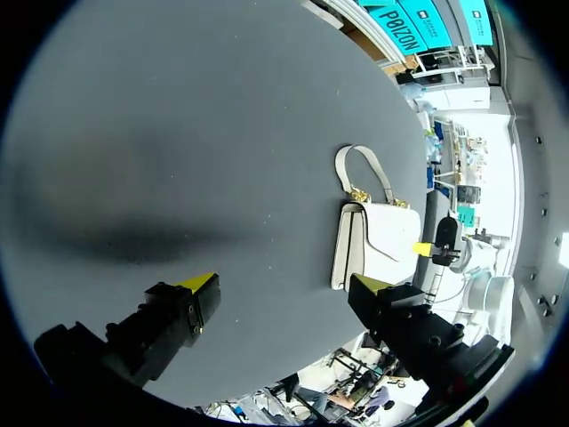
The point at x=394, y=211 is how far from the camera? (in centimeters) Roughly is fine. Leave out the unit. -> 27
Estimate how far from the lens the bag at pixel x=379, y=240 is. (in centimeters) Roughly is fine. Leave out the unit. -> 24
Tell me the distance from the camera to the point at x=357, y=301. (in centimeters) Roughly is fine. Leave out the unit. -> 9
